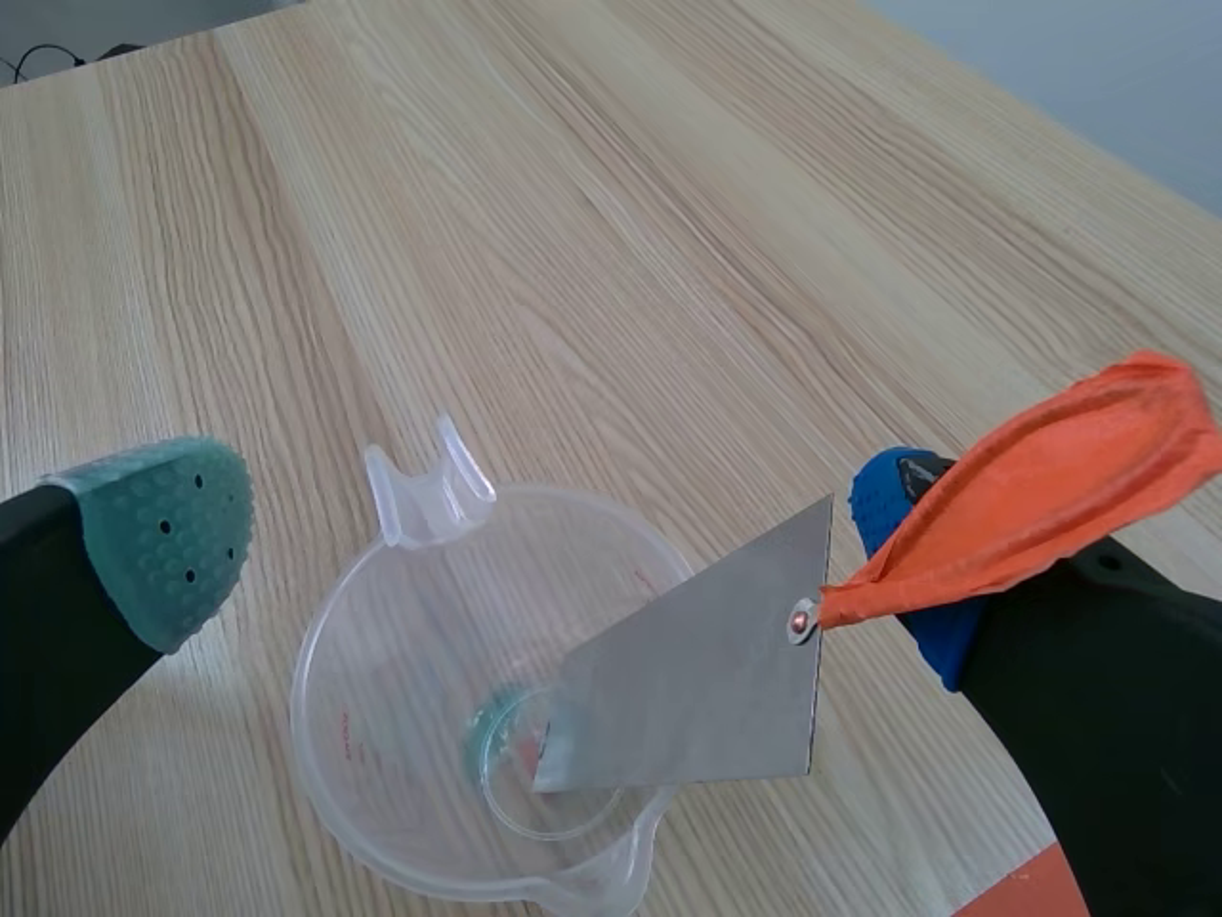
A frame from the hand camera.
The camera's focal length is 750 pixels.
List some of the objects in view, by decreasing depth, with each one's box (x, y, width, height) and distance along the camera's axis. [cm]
clear plastic measuring cup: [290, 416, 399, 501]; 20.4 cm
orange flat object: [819, 352, 403, 277]; 8.3 cm

